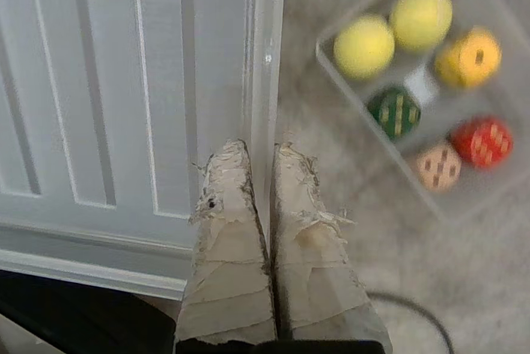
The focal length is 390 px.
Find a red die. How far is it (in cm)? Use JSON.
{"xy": [481, 139], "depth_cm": 43.9}
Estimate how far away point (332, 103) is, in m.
0.475
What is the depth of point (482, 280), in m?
0.499
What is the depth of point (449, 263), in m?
0.499
